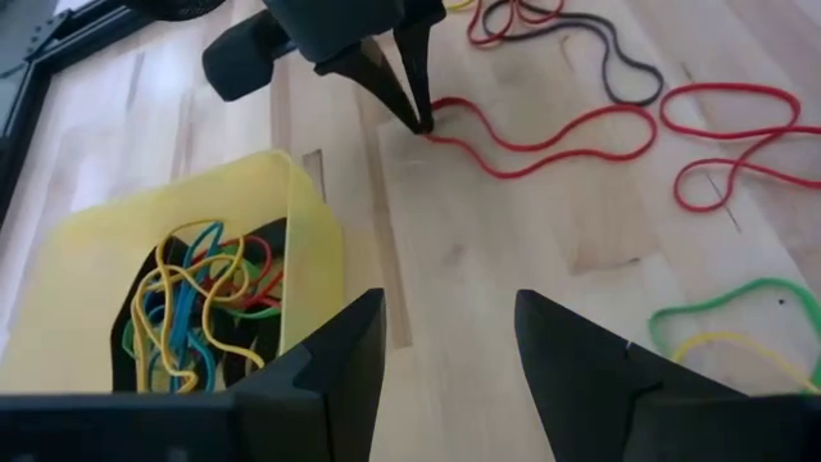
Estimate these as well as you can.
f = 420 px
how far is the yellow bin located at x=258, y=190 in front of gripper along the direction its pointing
around 14.3 centimetres
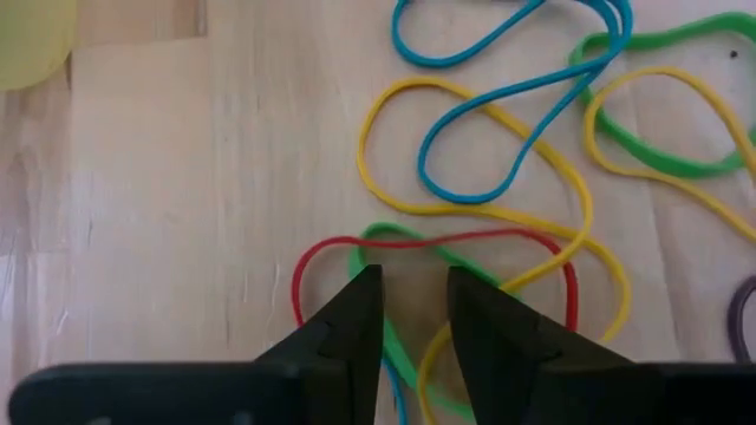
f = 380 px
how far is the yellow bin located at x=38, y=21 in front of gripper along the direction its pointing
around 2.3 centimetres
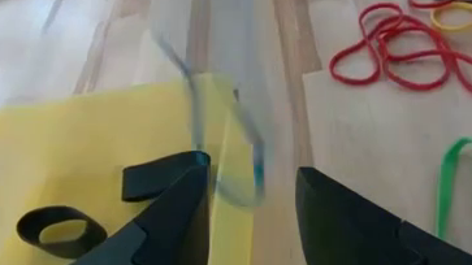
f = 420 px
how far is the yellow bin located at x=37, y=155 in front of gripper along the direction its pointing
around 15.7 centimetres
